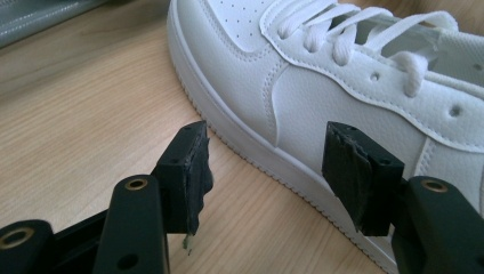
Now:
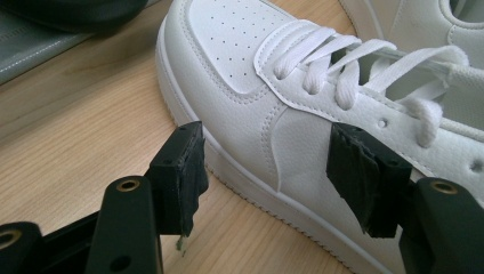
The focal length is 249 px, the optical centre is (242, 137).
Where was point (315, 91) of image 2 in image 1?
[315, 49]
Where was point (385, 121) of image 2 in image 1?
[376, 75]
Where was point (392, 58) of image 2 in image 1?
[388, 25]
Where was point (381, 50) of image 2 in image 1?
[378, 17]
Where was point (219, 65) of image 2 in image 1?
[227, 27]
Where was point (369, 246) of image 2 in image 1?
hidden
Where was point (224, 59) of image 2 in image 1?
[232, 21]
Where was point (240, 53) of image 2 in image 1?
[247, 16]
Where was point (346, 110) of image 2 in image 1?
[342, 65]
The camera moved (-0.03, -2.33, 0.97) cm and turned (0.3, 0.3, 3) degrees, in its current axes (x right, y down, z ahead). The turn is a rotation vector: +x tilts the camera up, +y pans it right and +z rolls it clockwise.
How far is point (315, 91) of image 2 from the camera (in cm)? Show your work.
In image 1: (315, 49)
Lens distortion: small
With the camera's turn undone = (315, 49) rotated by (-0.3, -0.3, -3) degrees = (309, 47)
Disparity in y = 47 - 91 = -44 px
Pixels from centre = 47 - 137 = -90 px
Depth = (focal length · move down - pixels from centre · move ahead) / disparity = (249 · (-2.33) - (-90) · 0.97) / (-44) = (-580.17 - (-87.3)) / (-44) = -492.87 / (-44) = 11.2 cm
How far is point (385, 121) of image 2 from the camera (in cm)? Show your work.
In image 1: (376, 75)
Lens distortion: small
With the camera's turn undone = (376, 75) rotated by (-0.3, -0.3, -3) degrees = (371, 70)
Disparity in y = 70 - 121 = -51 px
Pixels from centre = 70 - 137 = -67 px
Depth = (focal length · move down - pixels from centre · move ahead) / disparity = (249 · (-2.33) - (-67) · 0.97) / (-51) = (-580.17 - (-64.99)) / (-51) = -515.18 / (-51) = 10.1 cm
